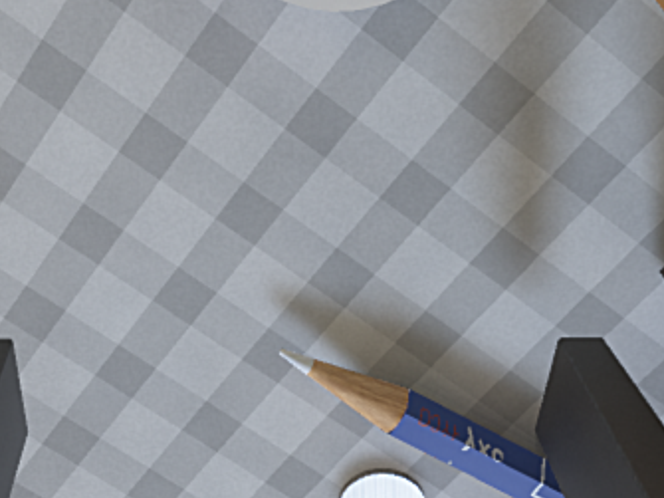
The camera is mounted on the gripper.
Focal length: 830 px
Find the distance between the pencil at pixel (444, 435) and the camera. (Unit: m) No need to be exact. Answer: 0.16
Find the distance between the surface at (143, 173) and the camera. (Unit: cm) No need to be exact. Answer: 15
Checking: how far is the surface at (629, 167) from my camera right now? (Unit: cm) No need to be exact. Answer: 15
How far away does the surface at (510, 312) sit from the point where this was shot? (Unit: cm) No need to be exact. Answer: 16
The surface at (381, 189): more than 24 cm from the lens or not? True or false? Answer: false
